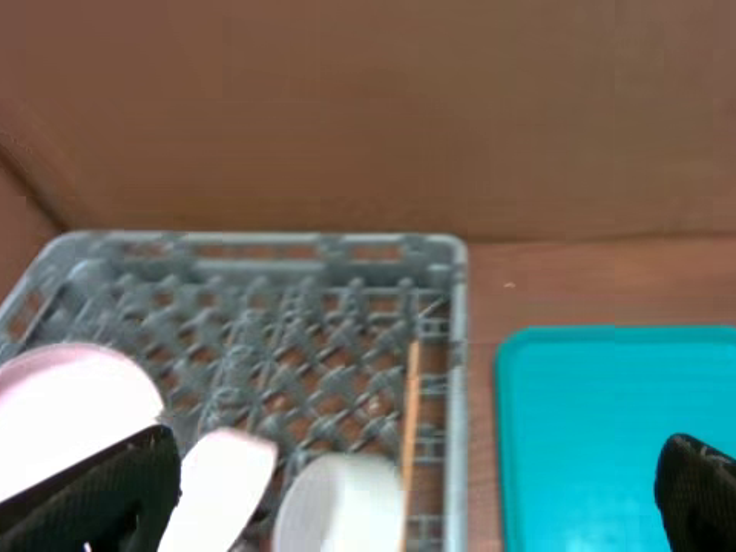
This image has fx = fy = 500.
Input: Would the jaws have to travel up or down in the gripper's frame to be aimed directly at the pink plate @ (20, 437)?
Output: Down
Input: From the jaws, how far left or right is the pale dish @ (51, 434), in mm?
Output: 292 millimeters left
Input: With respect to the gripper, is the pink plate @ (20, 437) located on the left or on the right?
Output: Left
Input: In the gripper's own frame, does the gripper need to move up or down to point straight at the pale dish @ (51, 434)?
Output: Down
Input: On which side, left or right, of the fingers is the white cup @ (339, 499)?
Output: Left
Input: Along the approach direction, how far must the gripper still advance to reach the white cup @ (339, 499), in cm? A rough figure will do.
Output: Roughly 18 centimeters
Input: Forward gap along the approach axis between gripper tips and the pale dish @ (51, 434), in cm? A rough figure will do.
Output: Roughly 22 centimeters
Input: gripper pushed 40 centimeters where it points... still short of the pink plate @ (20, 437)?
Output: No
